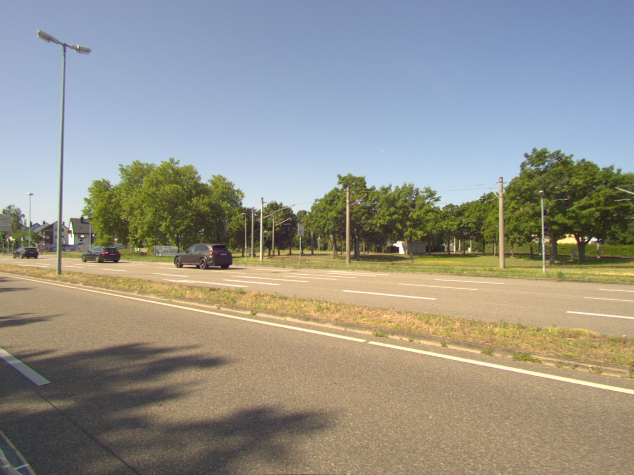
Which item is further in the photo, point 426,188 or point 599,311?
point 426,188

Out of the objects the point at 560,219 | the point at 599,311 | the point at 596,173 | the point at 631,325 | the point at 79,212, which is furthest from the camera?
the point at 79,212

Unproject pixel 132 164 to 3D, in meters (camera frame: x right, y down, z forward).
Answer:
(-32.84, -12.62, 68.86)

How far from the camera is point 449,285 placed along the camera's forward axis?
1608 cm

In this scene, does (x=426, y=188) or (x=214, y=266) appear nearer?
(x=214, y=266)

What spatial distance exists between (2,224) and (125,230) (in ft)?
73.6

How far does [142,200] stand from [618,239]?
8634 cm

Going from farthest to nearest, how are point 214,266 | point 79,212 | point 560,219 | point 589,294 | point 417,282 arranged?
point 79,212
point 560,219
point 214,266
point 417,282
point 589,294

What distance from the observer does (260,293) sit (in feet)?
38.8

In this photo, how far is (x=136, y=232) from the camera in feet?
213

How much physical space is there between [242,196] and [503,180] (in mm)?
50266

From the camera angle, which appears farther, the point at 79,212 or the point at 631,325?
the point at 79,212

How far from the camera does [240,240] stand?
74968mm

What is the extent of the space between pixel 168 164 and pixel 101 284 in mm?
48060

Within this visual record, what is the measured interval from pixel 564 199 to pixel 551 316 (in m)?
45.7

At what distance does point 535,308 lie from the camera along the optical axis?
945 cm

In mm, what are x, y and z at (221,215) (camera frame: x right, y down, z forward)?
(-15074, -3305, 61858)

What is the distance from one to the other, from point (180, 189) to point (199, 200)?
19.8ft

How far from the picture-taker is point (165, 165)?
190 feet

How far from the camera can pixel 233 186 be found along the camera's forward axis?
7364cm

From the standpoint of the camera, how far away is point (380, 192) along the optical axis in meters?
43.4

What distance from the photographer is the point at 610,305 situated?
10.2m

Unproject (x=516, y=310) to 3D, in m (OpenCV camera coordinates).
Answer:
(4.47, 1.58, 9.05)
